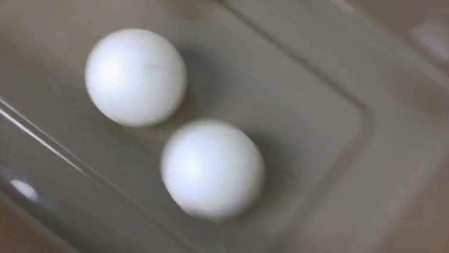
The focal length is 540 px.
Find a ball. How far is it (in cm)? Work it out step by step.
Position in the image: (136, 75)
Edge pixels: (85, 77), (186, 77)
Size in the image = 186 - 85 = 101 px
Real size: about 4.0 cm
Depth = focal length * real size / size in the image = 540 * 4.0 / 101 = 21.4 cm
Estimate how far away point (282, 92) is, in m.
0.242
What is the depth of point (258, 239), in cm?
23.7
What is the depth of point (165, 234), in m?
0.237
